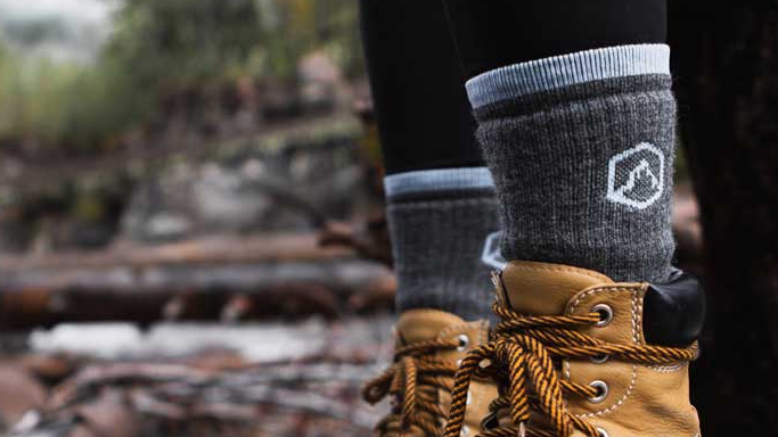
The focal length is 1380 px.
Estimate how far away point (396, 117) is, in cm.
90.1
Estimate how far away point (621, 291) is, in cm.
70.9
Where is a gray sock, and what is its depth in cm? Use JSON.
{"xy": [583, 158], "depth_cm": 69.9}
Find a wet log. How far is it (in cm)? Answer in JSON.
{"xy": [117, 287], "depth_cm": 318.3}
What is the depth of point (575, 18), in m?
0.689
